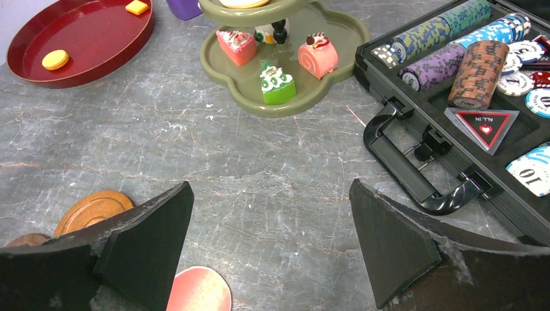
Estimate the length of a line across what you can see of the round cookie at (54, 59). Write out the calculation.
Actual size ≈ 5.1 cm
Edge pixels: (43, 66), (68, 53)
Size in pixels = √((68 − 43)² + (66 − 53)²) = 28 px
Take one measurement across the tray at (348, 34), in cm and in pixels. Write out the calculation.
Actual size ≈ 24.9 cm
Edge pixels: (219, 84), (370, 38)
Size in pixels = √((370 − 219)² + (84 − 38)²) = 158 px
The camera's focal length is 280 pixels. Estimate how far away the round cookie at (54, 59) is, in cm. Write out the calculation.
Depth = focal length × actual size ÷ size in pixels = 280 × 5.1 ÷ 28 = 51.0 cm
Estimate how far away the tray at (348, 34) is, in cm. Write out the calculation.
Depth = focal length × actual size ÷ size in pixels = 280 × 24.9 ÷ 158 = 44.1 cm
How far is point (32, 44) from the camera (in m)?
0.59
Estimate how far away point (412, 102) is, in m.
0.33
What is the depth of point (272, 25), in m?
0.45
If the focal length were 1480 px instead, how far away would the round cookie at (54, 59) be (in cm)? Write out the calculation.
Depth = focal length × actual size ÷ size in pixels = 1480 × 5.1 ÷ 28 = 269.6 cm
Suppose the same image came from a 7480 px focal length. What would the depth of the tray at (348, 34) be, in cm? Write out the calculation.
Depth = focal length × actual size ÷ size in pixels = 7480 × 24.9 ÷ 158 = 1178.8 cm
